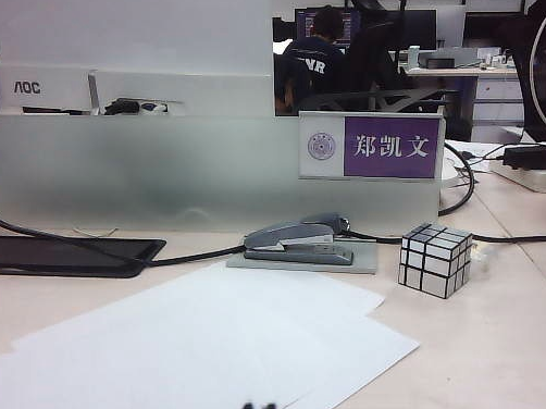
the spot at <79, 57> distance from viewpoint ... 863 millimetres.
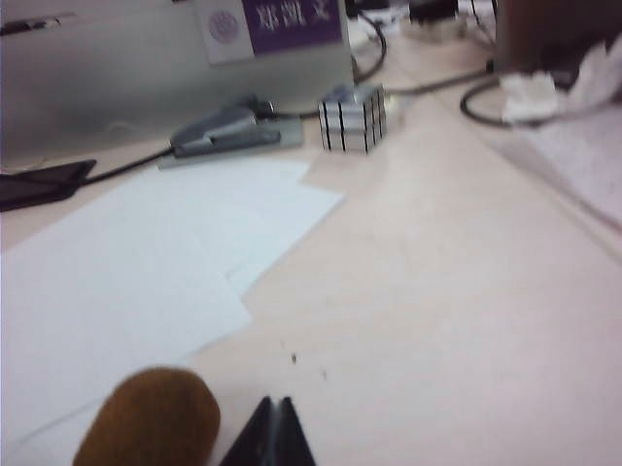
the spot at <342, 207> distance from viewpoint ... 413 millimetres.
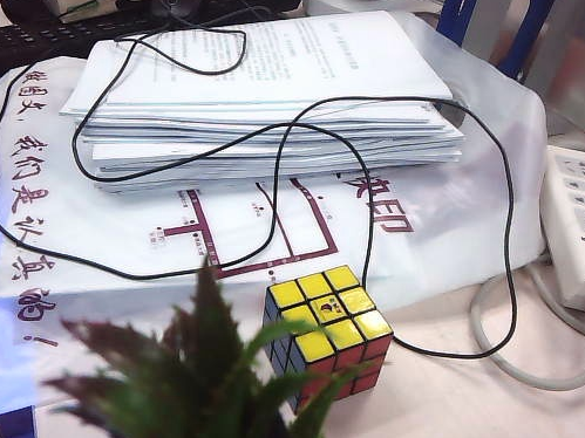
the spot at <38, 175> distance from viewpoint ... 421 millimetres.
